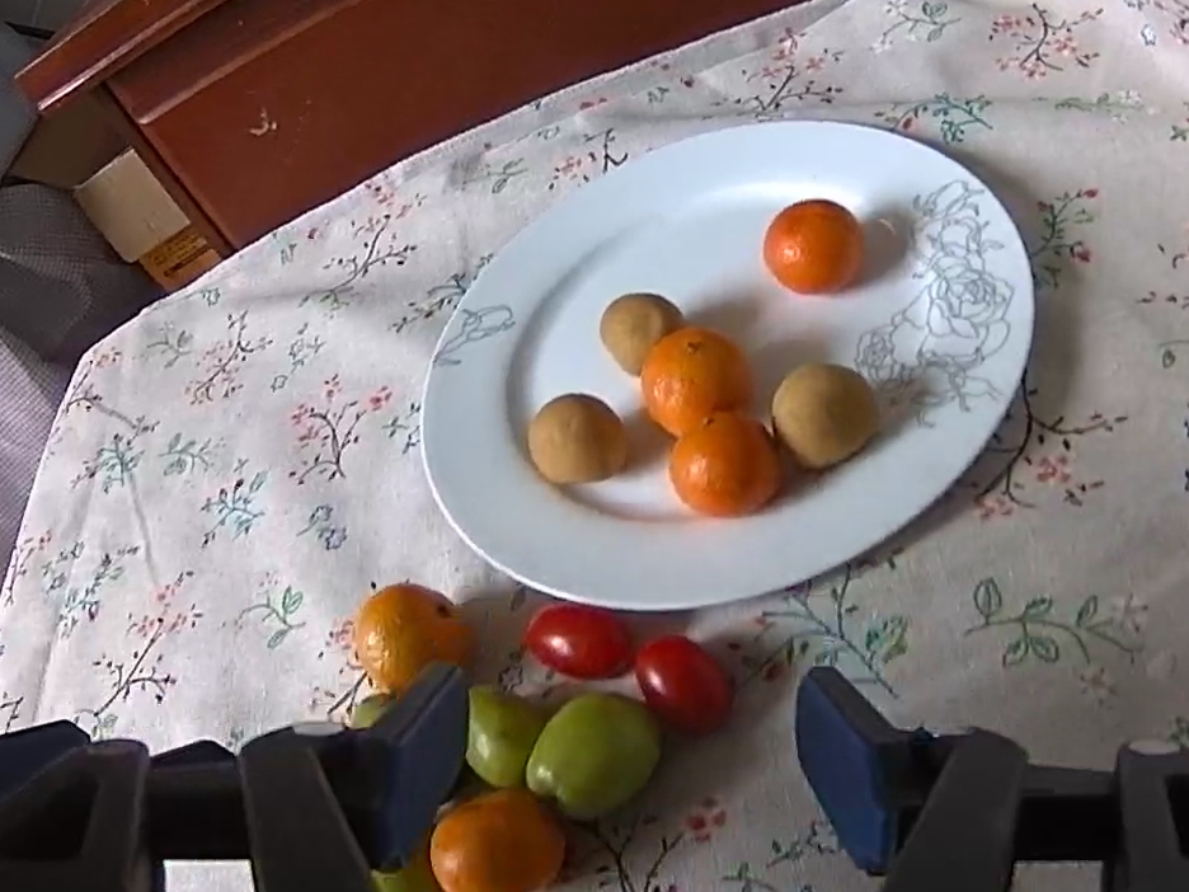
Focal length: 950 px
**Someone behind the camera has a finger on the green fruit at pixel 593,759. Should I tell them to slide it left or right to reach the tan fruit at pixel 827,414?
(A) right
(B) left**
A

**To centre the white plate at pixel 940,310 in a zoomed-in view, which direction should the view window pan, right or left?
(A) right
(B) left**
A

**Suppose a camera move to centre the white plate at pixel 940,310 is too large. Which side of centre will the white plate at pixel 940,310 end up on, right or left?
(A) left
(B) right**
A

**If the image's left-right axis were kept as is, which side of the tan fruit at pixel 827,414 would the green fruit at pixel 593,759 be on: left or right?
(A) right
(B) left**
B

